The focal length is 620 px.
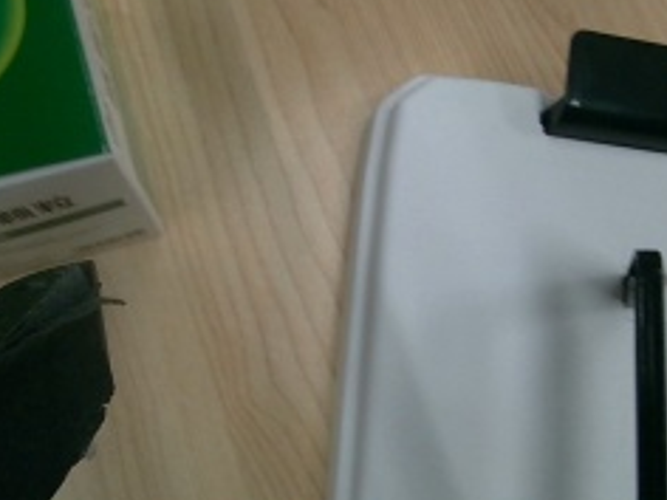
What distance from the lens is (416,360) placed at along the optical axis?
0.183 m

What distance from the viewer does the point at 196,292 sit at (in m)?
0.205

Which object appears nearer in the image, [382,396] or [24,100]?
[24,100]

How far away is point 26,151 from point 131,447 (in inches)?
4.03

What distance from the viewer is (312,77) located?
0.741ft

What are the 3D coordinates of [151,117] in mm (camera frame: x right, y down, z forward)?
(-63, -46, 215)

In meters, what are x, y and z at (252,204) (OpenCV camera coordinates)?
(-0.028, -0.016, 0.214)

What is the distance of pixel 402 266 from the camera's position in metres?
0.188

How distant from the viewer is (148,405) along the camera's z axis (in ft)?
0.643

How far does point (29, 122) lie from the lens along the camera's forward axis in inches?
5.26

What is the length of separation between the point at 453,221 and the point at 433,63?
7.4 centimetres

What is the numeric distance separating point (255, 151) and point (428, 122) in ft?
0.201

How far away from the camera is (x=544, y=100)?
0.675ft

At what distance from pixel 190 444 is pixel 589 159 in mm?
160

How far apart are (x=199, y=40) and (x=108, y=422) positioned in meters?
0.134

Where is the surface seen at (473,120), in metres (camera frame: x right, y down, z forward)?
(0.046, -0.043, 0.201)

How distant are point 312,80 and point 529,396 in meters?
0.133

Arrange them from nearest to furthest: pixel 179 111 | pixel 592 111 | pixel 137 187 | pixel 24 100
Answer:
pixel 24 100 < pixel 137 187 < pixel 592 111 < pixel 179 111

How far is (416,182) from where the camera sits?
0.636 feet

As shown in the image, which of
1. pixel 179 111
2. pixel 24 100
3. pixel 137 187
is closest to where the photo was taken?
pixel 24 100

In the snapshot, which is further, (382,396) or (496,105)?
(496,105)

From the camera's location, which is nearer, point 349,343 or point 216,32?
point 349,343

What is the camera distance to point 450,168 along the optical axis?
0.644 feet
